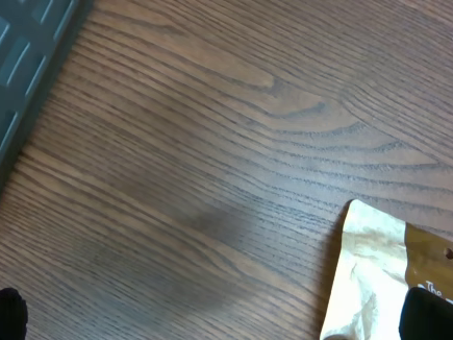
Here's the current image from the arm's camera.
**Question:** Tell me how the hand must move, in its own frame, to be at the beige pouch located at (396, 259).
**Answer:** right by 12.8 centimetres, down by 7.0 centimetres, forward by 11.2 centimetres

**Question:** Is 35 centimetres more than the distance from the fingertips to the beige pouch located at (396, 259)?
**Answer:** yes

